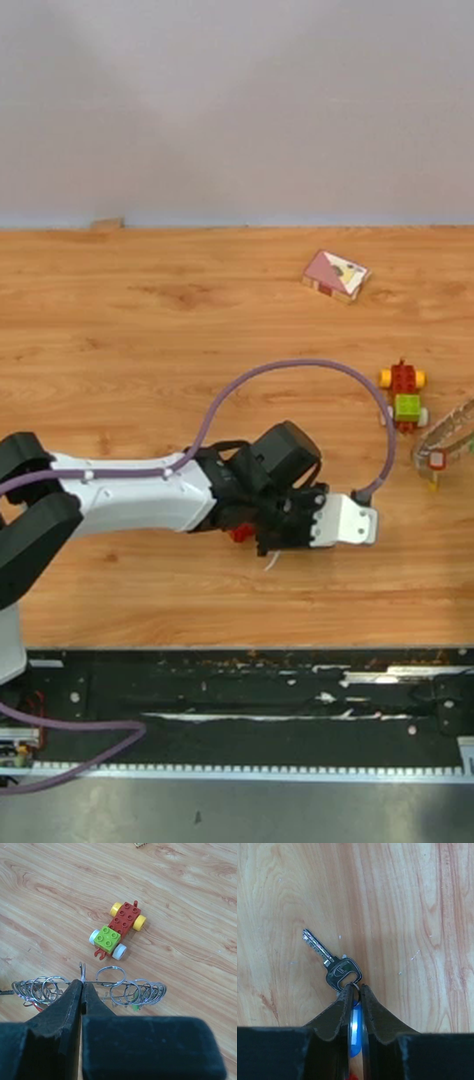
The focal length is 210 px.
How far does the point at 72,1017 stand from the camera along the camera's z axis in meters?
0.085

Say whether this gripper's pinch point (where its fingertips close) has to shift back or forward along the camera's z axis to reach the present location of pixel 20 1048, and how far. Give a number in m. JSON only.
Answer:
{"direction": "back", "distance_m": 0.113}

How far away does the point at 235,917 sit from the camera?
39.9 centimetres

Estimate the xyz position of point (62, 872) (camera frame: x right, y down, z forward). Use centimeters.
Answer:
(-11.6, -18.5, 42.4)

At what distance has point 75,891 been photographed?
1.351 feet

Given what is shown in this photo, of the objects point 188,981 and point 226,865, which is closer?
point 188,981

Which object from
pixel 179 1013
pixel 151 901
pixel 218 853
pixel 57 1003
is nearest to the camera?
pixel 57 1003

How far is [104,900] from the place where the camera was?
16.02 inches

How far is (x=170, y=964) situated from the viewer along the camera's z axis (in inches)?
14.75

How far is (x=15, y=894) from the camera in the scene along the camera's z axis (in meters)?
0.410

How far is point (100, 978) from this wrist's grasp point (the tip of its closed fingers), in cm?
21.9

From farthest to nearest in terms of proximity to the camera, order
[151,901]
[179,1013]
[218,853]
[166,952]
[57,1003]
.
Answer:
[218,853] > [151,901] > [166,952] > [179,1013] > [57,1003]

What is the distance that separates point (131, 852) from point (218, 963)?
274 millimetres

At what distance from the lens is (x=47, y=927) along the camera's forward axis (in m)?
0.391

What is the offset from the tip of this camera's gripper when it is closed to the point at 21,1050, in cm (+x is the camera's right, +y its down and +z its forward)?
(0.9, -0.2, -11.3)

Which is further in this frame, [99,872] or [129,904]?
[99,872]

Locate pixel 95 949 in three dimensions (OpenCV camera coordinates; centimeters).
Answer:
(-4.2, -2.1, 38.0)

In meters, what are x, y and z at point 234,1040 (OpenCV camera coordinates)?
(0.175, 0.120, 0.345)

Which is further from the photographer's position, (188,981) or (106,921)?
(106,921)

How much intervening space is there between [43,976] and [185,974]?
0.802ft

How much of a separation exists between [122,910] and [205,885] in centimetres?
17.1

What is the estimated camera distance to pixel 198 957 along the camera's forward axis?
379mm

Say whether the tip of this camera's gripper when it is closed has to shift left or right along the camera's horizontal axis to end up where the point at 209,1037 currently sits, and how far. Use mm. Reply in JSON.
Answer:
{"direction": "right", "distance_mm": 39}

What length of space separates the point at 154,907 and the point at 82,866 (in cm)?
17.2

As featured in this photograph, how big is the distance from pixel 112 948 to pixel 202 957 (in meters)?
0.158

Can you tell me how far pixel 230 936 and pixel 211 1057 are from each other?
0.403m

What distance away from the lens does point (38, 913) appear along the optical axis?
1.307ft
